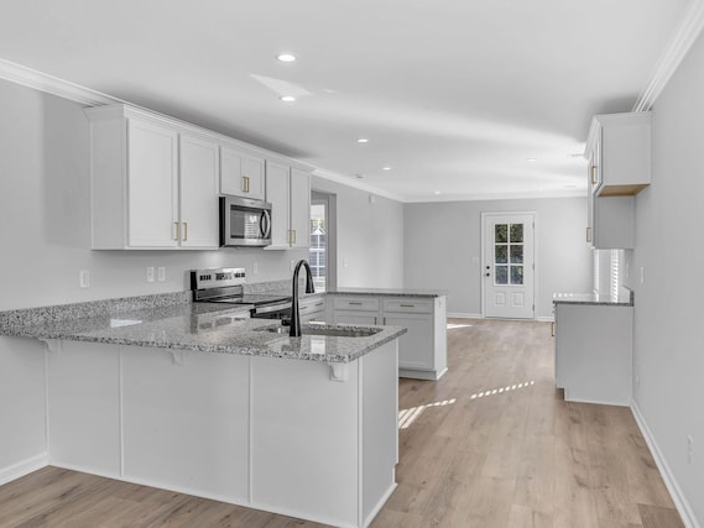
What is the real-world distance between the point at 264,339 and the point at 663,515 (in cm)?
210

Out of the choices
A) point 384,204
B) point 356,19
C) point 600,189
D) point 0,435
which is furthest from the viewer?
point 384,204

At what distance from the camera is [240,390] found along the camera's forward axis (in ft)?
9.16

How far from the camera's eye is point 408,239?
1071 cm

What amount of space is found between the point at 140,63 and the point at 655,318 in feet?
11.2

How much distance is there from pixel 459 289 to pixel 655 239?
6846mm

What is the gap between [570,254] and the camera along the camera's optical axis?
9724 millimetres

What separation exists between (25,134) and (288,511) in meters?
2.55

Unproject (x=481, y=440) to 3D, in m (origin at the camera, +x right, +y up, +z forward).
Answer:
(0.87, -1.18, 3.76)

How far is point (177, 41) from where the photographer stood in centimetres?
275

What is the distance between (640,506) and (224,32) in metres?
3.09

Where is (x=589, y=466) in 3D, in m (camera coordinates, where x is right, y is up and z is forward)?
(1.39, -1.19, 3.32)

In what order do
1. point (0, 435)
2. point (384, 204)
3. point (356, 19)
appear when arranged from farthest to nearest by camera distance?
point (384, 204) → point (0, 435) → point (356, 19)

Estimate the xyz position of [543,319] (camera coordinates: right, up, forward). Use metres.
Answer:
(3.35, -0.97, 9.87)

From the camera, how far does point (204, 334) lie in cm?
279

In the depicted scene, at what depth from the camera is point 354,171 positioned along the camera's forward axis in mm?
7049

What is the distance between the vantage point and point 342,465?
8.46ft

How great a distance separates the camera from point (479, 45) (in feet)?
9.39

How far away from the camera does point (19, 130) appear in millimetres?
3154

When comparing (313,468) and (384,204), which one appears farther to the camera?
(384,204)

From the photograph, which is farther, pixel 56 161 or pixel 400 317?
pixel 400 317

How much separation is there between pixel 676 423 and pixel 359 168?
4.66 metres

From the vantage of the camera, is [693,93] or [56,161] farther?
[56,161]
